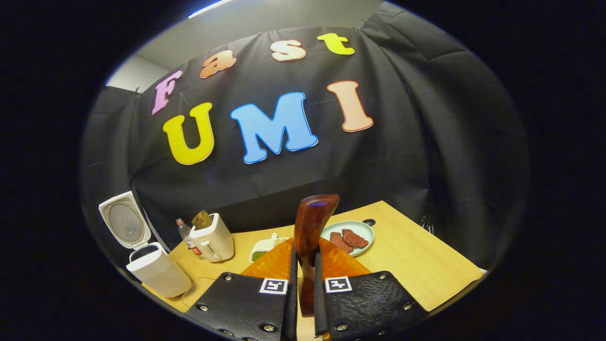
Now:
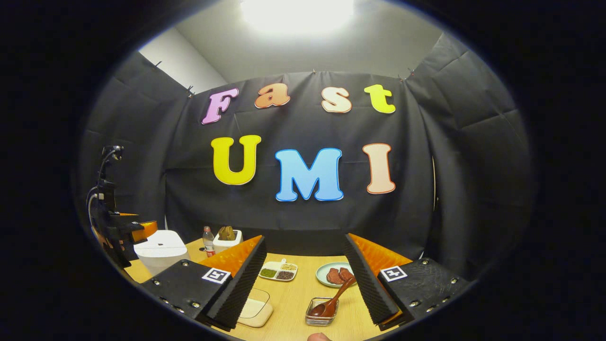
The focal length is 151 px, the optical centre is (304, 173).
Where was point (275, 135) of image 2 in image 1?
[226, 97]
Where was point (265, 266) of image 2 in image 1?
[255, 248]
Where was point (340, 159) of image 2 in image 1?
[304, 102]
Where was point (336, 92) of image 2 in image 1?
[287, 44]
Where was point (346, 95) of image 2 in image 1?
[298, 45]
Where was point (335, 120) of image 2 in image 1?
[290, 67]
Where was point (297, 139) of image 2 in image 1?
[251, 93]
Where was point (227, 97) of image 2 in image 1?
[172, 81]
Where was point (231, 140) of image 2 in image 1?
[181, 117]
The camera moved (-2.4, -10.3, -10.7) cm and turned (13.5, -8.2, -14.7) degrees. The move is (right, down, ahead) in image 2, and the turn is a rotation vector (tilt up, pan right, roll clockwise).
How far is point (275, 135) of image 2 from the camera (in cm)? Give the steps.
Match in image 1: (226, 97)
Lens distortion: too large to triangulate
Depth: about 81.9 cm
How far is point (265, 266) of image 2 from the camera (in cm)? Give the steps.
Match in image 1: (255, 248)
Lens distortion: too large to triangulate
Depth: about 57.0 cm
